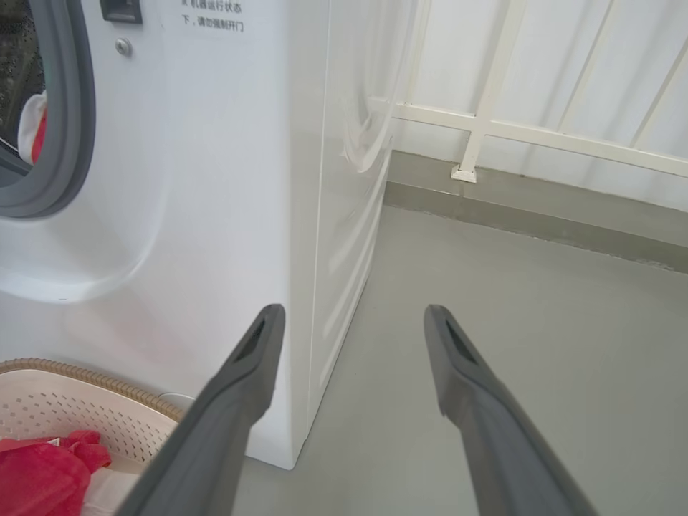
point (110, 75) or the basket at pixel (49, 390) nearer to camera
point (110, 75)
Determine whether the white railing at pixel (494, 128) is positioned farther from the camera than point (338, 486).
yes
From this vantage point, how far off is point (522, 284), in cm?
78.0 cm
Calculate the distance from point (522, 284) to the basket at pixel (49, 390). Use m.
0.830 m
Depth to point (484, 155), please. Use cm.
105.8 cm
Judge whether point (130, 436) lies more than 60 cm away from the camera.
no
